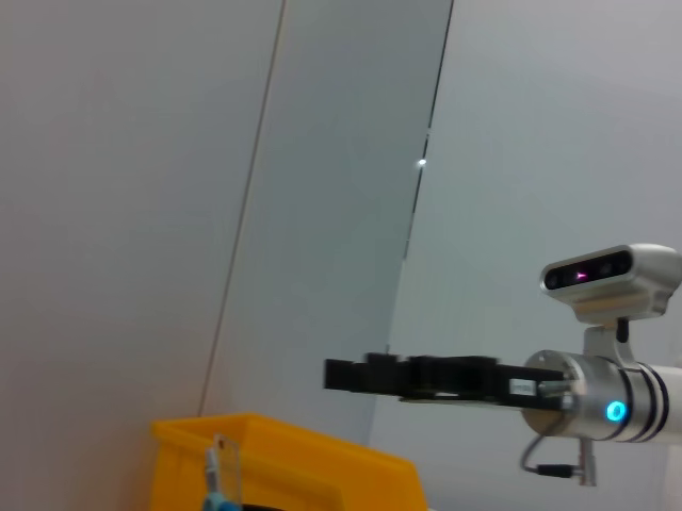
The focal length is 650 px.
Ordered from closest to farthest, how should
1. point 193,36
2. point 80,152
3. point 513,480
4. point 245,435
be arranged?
point 80,152, point 193,36, point 245,435, point 513,480

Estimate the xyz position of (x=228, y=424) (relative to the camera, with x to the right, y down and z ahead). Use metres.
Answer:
(-0.101, 0.160, 0.625)

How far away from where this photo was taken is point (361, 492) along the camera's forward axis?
58.2 cm

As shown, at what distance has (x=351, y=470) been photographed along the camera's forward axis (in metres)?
0.590

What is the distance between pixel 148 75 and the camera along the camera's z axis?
20.31 inches

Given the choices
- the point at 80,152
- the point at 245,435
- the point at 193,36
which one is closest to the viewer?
the point at 80,152

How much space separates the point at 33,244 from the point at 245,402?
315 millimetres

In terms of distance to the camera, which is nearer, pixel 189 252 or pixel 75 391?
pixel 75 391

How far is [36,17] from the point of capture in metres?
0.428

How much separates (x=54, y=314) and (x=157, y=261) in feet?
0.334

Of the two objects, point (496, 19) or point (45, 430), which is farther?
point (496, 19)

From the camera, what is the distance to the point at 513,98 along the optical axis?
3.218ft

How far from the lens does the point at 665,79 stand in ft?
3.001

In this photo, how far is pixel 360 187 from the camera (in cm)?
84.7

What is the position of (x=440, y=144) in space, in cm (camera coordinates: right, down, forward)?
(16.6, -17.7, 100.9)

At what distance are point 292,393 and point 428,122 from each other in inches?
19.00

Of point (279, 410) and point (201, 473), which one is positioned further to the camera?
point (279, 410)

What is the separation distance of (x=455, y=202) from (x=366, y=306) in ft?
0.726

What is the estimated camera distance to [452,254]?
98.2cm

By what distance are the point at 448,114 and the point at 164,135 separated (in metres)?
0.581

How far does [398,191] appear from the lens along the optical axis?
37.38 inches

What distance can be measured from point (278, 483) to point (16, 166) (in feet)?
0.943

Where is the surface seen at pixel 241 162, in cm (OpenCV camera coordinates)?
(-9.0, -9.3, 63.0)
